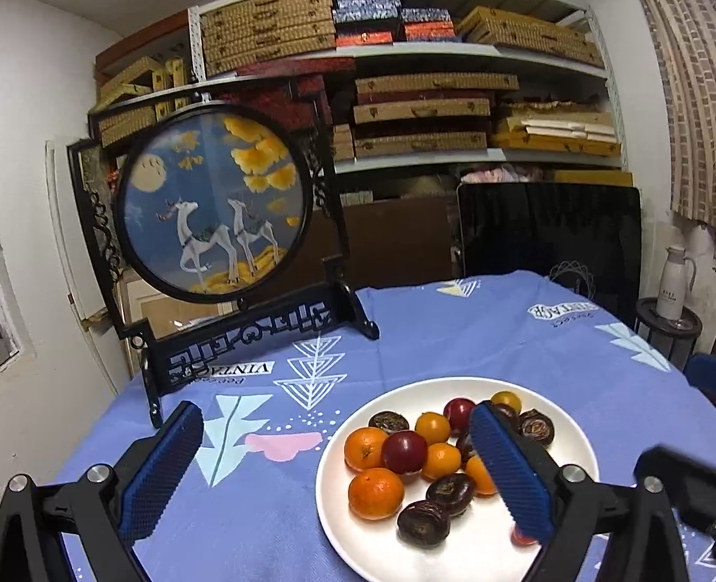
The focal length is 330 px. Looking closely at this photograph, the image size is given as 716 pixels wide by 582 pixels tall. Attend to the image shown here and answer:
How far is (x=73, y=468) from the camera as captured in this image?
0.266m

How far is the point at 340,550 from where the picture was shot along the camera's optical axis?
0.590ft

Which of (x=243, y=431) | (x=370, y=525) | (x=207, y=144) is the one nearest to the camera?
(x=370, y=525)

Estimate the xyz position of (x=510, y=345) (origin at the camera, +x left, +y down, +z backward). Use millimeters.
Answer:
(-231, 79, -454)

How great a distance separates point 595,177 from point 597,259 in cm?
35.7

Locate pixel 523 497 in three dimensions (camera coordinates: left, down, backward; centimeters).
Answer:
(-4.5, 5.3, -6.6)

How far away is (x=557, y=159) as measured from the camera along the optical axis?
3.760 feet

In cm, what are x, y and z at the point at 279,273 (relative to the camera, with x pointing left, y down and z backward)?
(12.4, -2.9, -51.2)

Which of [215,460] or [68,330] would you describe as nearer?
[215,460]

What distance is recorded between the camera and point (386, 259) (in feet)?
4.158

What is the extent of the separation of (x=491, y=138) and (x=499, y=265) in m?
0.525

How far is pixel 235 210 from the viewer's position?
1.492 feet

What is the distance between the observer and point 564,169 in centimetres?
120.7

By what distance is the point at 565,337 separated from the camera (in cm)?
43.8

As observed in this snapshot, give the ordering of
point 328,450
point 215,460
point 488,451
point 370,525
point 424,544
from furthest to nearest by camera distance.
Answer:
point 215,460
point 328,450
point 370,525
point 424,544
point 488,451

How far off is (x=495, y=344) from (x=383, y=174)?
3.143ft

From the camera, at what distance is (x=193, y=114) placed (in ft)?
1.257

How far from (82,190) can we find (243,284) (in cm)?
29.3

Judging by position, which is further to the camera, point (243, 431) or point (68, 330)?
point (68, 330)

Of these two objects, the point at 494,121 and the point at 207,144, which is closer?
the point at 207,144

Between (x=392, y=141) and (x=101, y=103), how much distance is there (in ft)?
4.444

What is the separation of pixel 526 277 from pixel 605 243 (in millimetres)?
839

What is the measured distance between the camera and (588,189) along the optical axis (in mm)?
1078
